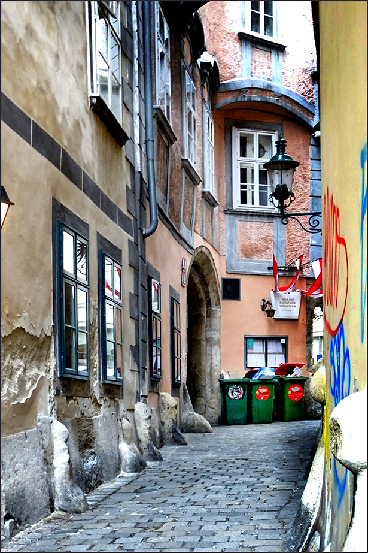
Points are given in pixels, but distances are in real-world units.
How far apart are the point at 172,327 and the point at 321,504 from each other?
787 centimetres

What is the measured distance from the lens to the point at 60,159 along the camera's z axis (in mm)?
6016

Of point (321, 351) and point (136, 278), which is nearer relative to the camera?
point (136, 278)

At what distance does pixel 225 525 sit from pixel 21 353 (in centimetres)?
181

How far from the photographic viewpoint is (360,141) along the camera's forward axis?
9.23 feet

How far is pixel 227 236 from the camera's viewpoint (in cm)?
1720

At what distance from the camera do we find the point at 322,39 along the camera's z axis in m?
4.84

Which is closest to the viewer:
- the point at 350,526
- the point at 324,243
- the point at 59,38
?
the point at 350,526

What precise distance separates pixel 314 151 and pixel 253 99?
2181mm

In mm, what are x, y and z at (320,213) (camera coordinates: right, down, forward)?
(1668, -768, 8883)

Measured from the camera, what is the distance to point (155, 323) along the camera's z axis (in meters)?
10.5

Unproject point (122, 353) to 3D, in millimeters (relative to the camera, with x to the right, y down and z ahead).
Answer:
(-697, 866, 8211)

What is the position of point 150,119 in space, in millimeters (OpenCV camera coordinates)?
(-449, -2103, 9742)

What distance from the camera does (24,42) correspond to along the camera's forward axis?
522 centimetres

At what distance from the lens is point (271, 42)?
56.9 feet

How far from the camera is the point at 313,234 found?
17625 millimetres

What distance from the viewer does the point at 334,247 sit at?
3.87 m

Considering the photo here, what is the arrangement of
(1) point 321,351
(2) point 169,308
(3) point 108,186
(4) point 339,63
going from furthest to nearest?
(1) point 321,351, (2) point 169,308, (3) point 108,186, (4) point 339,63

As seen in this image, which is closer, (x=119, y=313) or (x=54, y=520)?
(x=54, y=520)

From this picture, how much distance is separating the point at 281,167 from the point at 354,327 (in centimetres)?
689

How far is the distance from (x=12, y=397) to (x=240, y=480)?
2.93m

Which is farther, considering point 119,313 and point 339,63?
point 119,313

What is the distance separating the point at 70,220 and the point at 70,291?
61 centimetres
